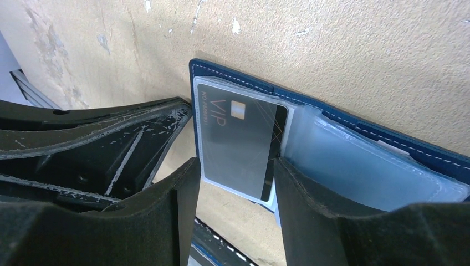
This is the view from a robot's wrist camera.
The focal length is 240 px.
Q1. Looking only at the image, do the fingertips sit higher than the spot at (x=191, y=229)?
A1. Yes.

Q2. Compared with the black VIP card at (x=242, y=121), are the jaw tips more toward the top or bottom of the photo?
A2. The jaw tips are nearer the bottom of the photo than the black VIP card at (x=242, y=121).

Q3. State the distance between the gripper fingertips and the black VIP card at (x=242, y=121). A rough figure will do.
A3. Distance is 27 millimeters.

